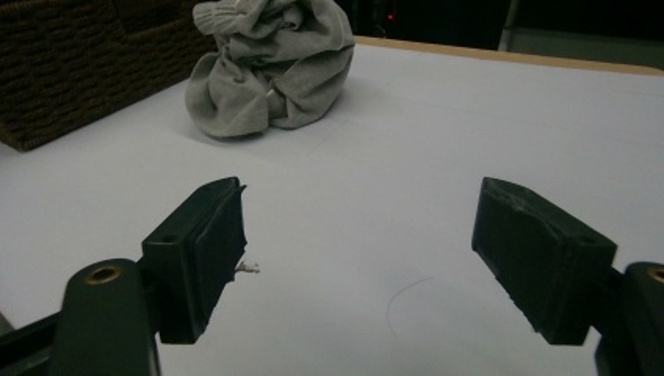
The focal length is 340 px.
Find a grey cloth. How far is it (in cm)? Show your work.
Position in the image: (268, 82)
Edges: (194, 68), (348, 68)
Span in pixels = 348 - 194 = 154 px
True span ≈ 15.4 cm
Depth = focal length × true span / span in pixels = 340 × 15.4 / 154 = 34.0 cm
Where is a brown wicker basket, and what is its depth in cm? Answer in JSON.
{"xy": [96, 52], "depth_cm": 35.4}
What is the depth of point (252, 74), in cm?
31.7
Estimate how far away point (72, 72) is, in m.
0.341
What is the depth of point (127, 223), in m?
0.243
